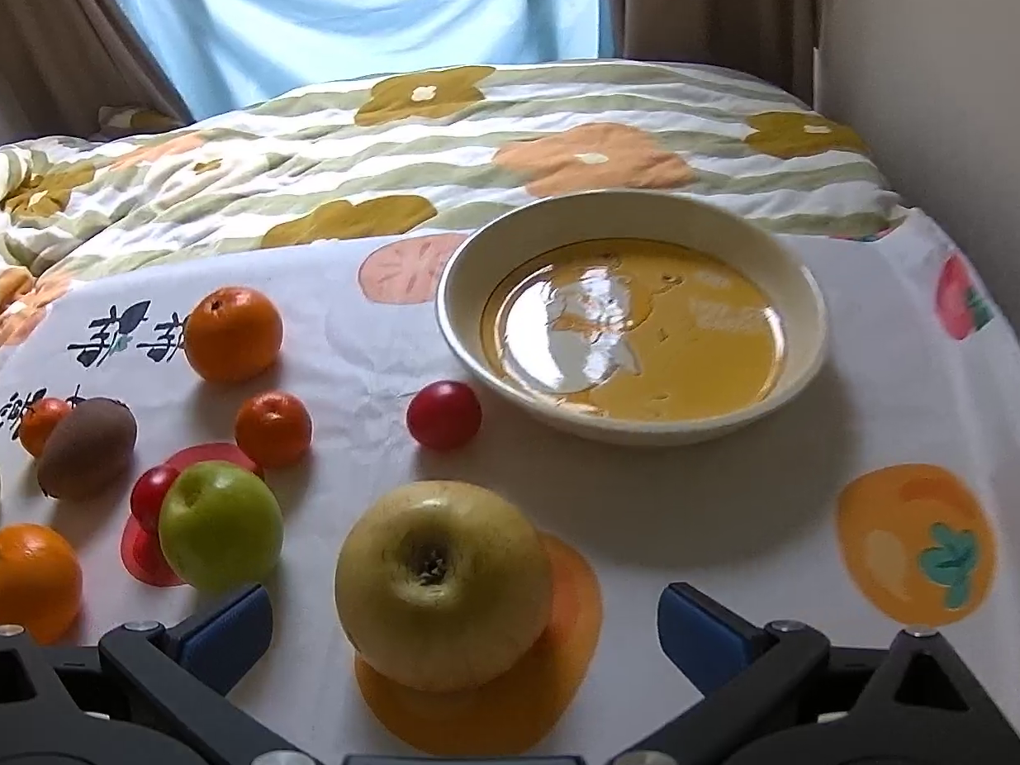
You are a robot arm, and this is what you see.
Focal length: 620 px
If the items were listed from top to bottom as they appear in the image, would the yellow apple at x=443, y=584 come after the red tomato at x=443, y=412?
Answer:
yes
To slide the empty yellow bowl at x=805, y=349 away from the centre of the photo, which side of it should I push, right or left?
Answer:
left
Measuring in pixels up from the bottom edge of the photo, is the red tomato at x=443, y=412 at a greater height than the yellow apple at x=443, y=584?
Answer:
yes
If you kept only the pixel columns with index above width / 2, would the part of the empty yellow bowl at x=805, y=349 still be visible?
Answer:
yes
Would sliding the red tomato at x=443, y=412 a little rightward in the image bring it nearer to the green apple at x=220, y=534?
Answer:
no
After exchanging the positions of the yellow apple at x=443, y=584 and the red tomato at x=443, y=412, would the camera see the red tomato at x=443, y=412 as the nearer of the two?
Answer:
yes
